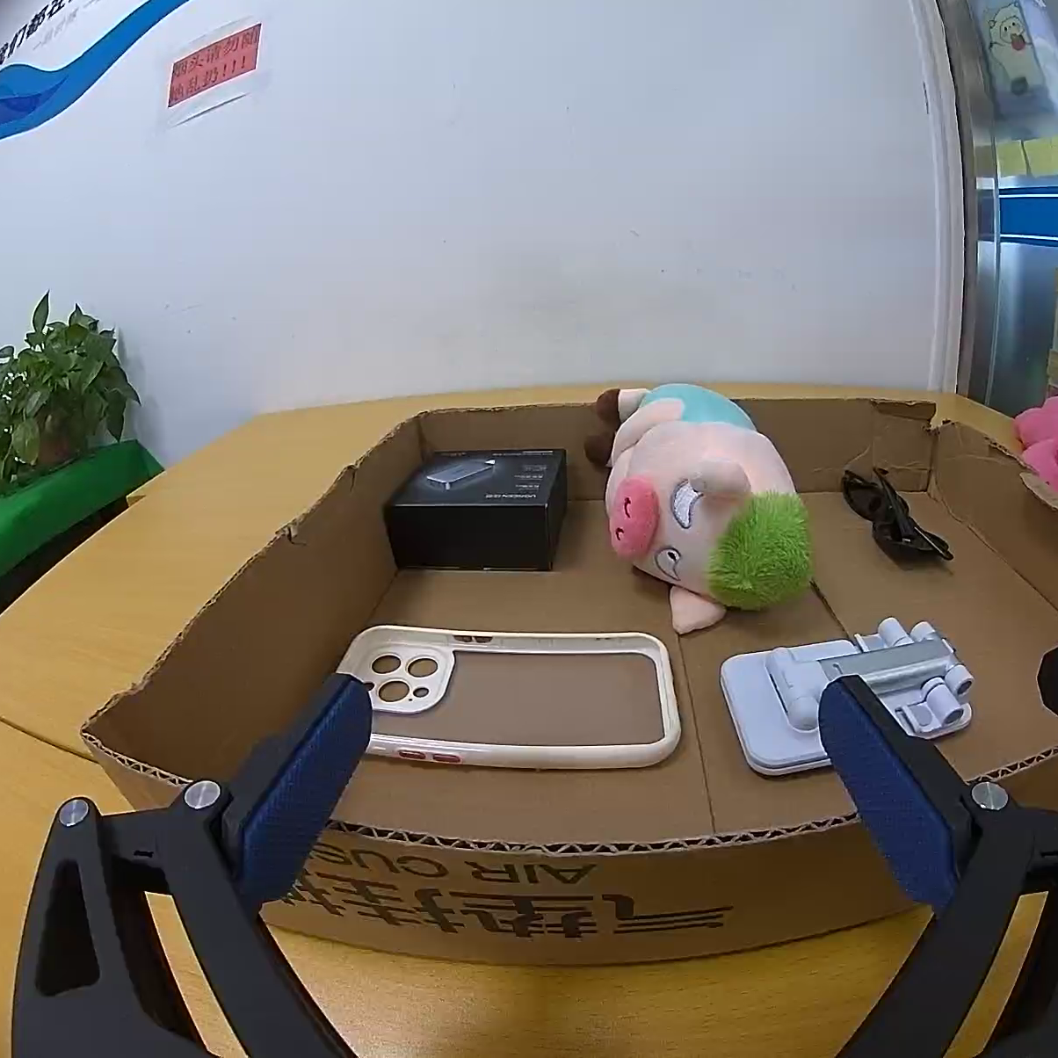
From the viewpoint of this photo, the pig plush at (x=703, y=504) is 25.6cm away.
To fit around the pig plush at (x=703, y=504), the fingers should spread 9.7cm.
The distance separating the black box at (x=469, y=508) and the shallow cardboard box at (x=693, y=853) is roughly 25.1cm.
